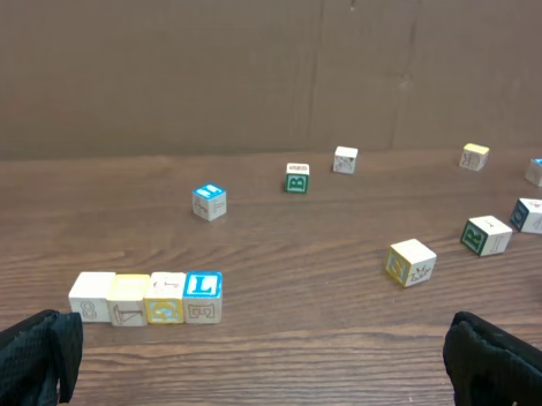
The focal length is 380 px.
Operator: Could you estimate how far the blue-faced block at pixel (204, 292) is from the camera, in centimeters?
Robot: 29.7 cm
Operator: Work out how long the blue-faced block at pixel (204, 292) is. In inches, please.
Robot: 1.6 in
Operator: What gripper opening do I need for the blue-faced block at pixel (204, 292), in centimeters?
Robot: 3.0 cm
